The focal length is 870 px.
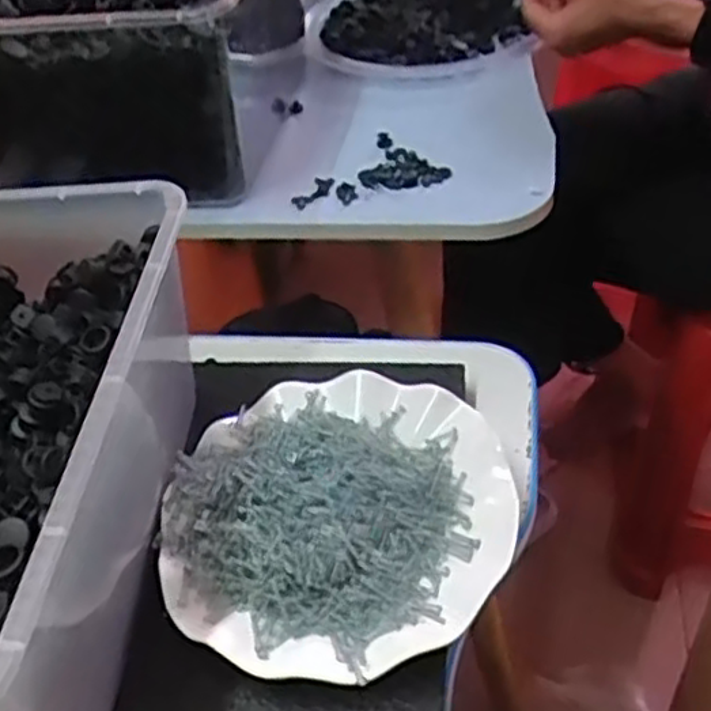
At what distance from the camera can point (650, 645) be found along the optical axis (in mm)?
1094

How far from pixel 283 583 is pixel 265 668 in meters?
0.039

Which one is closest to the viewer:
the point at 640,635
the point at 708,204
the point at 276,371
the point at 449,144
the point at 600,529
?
the point at 276,371

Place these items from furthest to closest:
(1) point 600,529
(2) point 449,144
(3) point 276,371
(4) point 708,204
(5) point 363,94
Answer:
1. (1) point 600,529
2. (4) point 708,204
3. (5) point 363,94
4. (2) point 449,144
5. (3) point 276,371

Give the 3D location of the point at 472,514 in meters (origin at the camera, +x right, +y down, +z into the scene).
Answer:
(0.061, 0.083, 0.453)

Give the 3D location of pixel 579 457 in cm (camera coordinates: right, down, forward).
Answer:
(31.0, 14.1, 119.0)

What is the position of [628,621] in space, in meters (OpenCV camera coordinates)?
(0.356, 0.347, 1.126)

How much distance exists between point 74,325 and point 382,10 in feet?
1.706

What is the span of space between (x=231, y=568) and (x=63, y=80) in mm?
372

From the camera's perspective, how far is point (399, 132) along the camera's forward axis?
0.675 meters

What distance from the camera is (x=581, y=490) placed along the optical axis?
1222mm

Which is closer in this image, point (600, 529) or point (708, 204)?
point (708, 204)

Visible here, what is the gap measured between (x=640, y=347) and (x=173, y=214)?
76.0 cm

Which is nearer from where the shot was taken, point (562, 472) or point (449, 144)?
point (449, 144)

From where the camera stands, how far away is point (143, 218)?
0.486 meters

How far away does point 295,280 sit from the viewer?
140.2cm

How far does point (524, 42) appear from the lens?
0.778 m

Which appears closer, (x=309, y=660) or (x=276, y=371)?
(x=309, y=660)

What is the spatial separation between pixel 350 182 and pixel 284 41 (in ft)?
0.736

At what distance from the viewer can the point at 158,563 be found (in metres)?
0.451

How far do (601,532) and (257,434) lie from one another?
0.866 m

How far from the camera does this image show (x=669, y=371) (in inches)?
42.71

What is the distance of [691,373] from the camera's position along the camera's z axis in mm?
904
